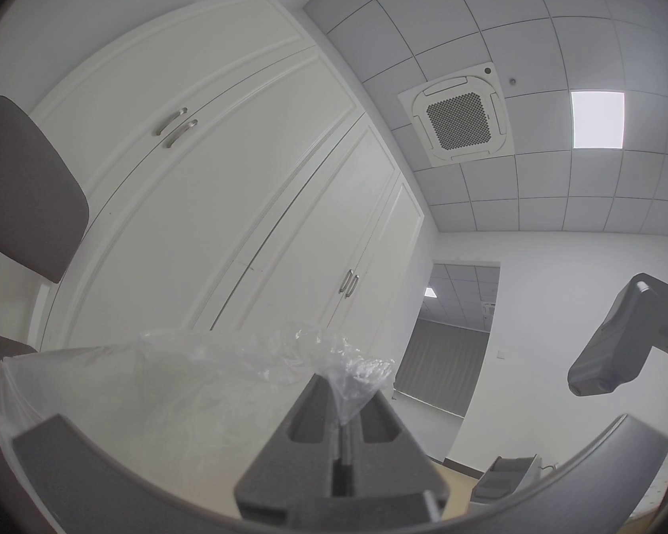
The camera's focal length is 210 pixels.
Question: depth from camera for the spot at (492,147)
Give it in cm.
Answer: It's roughly 136.1cm from the lens.

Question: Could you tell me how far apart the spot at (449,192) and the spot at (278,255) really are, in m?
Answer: ~2.329m

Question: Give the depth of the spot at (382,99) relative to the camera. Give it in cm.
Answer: Looks like 160.8cm.

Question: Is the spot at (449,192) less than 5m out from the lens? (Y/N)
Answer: Y

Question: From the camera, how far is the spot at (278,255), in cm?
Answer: Around 63.4cm.

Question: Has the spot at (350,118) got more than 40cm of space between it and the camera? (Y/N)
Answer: Y

